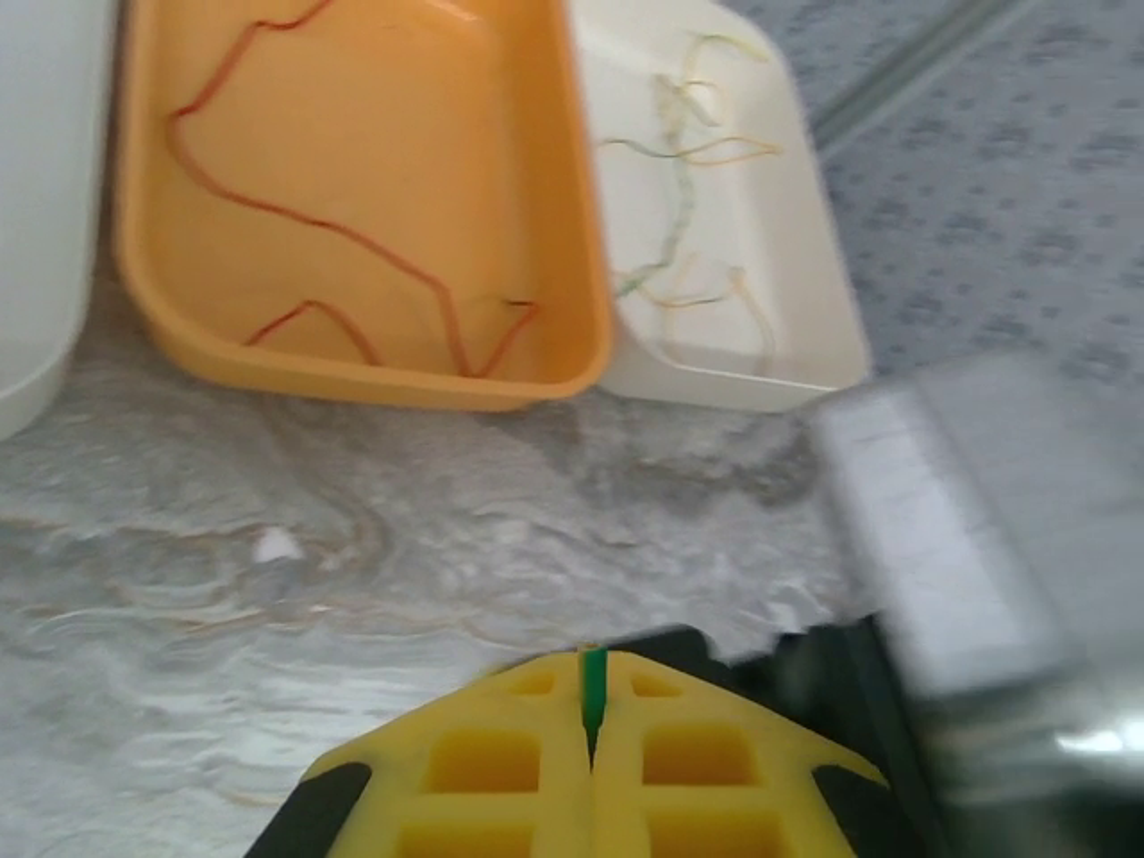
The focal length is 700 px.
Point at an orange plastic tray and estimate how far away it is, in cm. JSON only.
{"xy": [360, 206], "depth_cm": 42.5}
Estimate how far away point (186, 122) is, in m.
0.378
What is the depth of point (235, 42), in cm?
41.2
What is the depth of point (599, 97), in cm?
59.2
